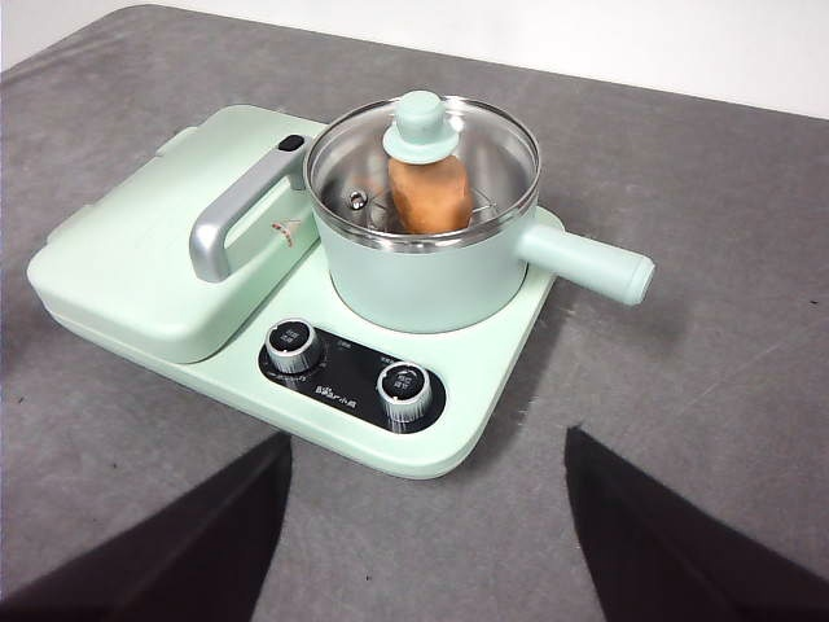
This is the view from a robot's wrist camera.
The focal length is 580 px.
1. fingertips to the griddle cover at (143, 261), forward component along the tool axis only, in centimetres? Round it.
30 centimetres from the fingertips.
2. How far must the arm move sideways so the gripper is aligned with the griddle cover at (143, 261), in centimetres? Round it.
From here, 20 centimetres left.
3. How far does the hand have to reach forward to get level with the potato at (431, 195), in centimetres? Round it.
Close to 28 centimetres.
4. How far does the TCP still need to travel forward to reach the level of the small steamer at (426, 279), in centimetres? Round it.
Looks like 24 centimetres.
5. Give the vertical distance between the gripper's pointing direction and the lid at (426, 157) in the hand-mounted camera view. Use centimetres. Round it.
Target offset 3 centimetres up.
